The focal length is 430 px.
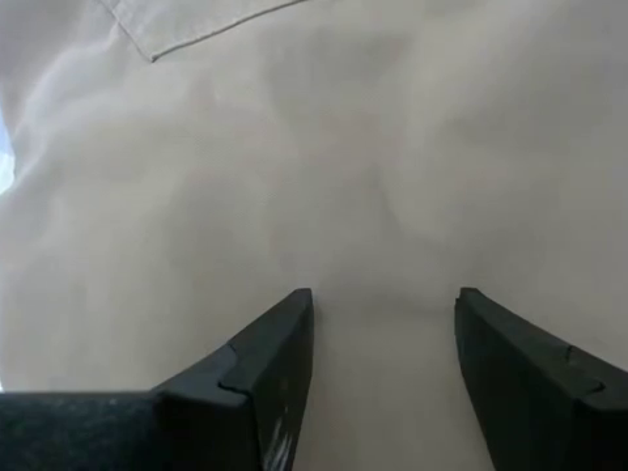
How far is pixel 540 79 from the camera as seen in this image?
0.113 metres

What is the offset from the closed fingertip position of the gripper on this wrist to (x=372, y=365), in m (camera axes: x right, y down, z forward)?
(-0.003, 0.015, 0.002)

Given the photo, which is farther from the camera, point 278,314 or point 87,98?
point 87,98

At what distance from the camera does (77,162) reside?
0.511 ft

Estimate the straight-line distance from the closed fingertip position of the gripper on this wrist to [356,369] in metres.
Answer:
0.018

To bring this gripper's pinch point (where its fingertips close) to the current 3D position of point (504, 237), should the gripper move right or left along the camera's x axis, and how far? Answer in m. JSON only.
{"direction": "right", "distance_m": 0.031}

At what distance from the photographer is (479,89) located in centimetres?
11.6

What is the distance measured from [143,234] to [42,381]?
5.5cm

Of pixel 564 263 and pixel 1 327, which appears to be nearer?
pixel 564 263

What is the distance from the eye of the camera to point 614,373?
61 millimetres

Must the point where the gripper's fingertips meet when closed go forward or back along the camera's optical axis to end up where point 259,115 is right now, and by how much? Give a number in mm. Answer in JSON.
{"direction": "forward", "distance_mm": 31}

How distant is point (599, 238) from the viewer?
102mm

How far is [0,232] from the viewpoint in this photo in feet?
0.533

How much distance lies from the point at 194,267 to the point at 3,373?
0.075 metres

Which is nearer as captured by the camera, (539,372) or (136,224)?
(539,372)

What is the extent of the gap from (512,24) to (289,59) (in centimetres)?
6.8

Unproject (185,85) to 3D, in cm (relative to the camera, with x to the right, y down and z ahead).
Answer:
(-4.5, -5.2, 15.2)

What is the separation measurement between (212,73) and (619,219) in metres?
0.132

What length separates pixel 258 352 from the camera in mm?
70

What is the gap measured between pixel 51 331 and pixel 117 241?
3.6 cm

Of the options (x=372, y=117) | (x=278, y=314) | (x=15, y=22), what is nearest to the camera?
(x=278, y=314)

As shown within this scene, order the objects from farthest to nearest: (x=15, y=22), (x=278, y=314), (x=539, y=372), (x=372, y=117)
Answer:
(x=15, y=22), (x=372, y=117), (x=278, y=314), (x=539, y=372)

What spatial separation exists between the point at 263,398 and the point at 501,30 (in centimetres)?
11.7

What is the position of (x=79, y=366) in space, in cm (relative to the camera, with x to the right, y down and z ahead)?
(-7.1, 4.0, 13.4)

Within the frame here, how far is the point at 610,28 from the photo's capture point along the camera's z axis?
113 mm

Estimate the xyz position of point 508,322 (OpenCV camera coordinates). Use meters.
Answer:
(0.038, 0.017, 0.080)

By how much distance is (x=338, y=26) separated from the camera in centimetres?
13.4
